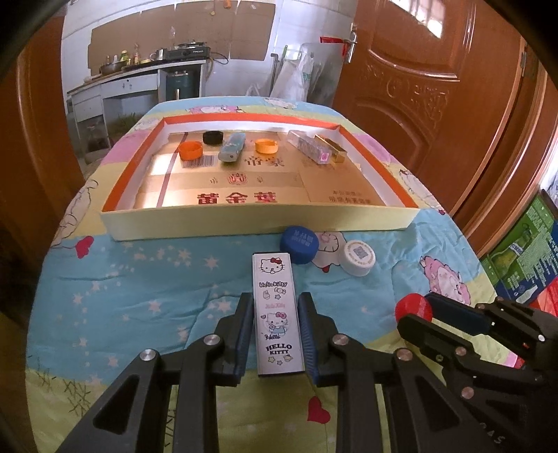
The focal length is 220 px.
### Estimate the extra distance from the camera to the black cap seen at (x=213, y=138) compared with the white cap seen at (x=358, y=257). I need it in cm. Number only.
9.7

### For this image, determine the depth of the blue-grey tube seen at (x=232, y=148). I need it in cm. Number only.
22.5

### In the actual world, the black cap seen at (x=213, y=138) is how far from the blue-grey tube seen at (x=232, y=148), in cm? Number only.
6.0

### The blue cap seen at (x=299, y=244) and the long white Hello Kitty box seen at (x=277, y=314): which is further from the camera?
blue cap

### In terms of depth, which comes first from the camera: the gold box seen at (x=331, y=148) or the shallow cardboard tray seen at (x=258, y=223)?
shallow cardboard tray

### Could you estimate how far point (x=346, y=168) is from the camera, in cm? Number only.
27.5

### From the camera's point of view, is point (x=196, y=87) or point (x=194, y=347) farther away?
point (x=196, y=87)

